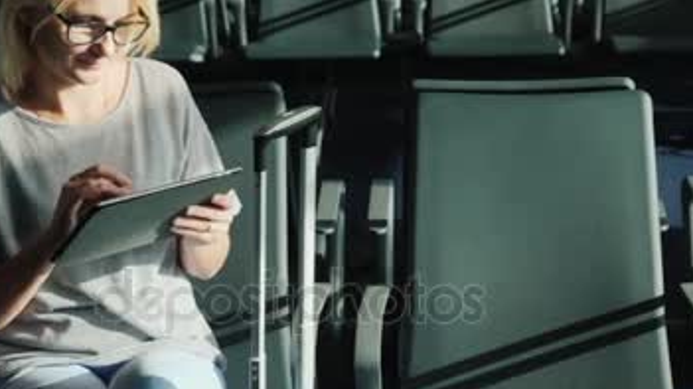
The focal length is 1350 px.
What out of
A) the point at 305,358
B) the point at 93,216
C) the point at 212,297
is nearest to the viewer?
the point at 93,216

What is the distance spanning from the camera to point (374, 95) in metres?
4.82

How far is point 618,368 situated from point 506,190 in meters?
0.32

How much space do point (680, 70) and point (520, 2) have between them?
24.1 inches

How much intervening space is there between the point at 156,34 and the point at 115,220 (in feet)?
1.55

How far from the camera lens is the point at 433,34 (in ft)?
14.1

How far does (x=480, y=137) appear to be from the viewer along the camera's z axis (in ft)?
7.01

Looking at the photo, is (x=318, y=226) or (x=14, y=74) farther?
(x=318, y=226)

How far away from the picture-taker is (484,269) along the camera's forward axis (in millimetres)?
2120

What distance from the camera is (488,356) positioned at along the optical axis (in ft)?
6.94

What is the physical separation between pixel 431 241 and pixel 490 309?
0.46 feet

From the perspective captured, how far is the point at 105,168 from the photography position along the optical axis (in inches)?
60.5

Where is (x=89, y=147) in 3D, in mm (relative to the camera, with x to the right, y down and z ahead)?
(-339, -63, 1770)

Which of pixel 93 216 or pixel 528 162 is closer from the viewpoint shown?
pixel 93 216

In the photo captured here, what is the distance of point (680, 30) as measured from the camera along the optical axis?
4.32 m

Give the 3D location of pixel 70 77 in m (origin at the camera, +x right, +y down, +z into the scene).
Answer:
(-0.36, -0.15, 1.74)

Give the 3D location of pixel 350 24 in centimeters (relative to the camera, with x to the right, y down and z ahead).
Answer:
(1, -55, 433)

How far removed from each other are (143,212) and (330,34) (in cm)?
295

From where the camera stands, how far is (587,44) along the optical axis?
436cm

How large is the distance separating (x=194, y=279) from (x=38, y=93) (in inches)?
16.7

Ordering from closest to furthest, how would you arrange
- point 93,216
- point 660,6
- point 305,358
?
point 93,216 < point 305,358 < point 660,6

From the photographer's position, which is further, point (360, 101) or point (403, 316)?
point (360, 101)

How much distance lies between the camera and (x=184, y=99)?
1.85m
